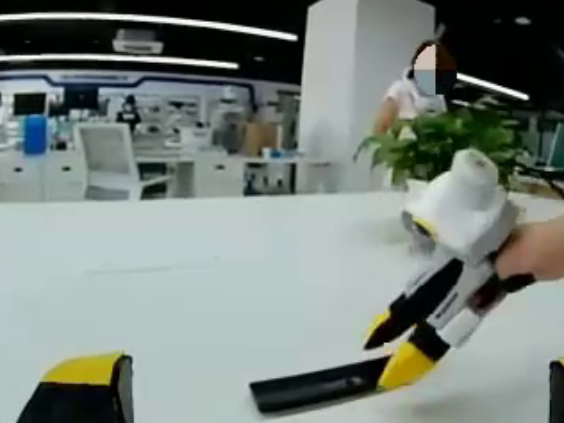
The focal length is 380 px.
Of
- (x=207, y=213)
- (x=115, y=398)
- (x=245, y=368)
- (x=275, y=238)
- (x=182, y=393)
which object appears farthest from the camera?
(x=207, y=213)

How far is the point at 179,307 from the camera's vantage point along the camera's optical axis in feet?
1.523

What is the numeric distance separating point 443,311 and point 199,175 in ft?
8.617

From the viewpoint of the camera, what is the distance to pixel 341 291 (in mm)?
529

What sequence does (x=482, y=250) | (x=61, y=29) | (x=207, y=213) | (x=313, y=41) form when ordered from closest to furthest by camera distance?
(x=482, y=250)
(x=207, y=213)
(x=313, y=41)
(x=61, y=29)

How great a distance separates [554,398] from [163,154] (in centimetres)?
294.6

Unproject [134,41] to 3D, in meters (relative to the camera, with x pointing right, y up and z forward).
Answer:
(-2.024, 2.138, 4.356)

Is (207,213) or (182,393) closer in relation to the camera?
(182,393)

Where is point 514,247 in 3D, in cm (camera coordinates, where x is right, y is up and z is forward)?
(17.8, -3.2, 25.2)

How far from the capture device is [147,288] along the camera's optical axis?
0.517m

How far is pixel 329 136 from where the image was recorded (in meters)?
3.416

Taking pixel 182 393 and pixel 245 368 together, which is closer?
pixel 182 393

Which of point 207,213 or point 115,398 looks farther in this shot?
point 207,213

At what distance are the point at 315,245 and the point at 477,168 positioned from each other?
1.692ft

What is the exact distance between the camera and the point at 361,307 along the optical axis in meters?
0.479

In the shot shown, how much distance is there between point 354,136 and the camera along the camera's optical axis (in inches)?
125.46

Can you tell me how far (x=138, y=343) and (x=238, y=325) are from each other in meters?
0.120

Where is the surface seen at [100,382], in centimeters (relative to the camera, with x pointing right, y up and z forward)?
(-5.1, -4.7, 8.8)

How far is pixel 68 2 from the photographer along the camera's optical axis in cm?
336.6

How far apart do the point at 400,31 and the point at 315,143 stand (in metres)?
1.372

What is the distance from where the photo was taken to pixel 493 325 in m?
0.402

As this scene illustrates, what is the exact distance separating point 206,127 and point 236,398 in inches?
139.96

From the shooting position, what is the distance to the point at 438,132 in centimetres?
76.7
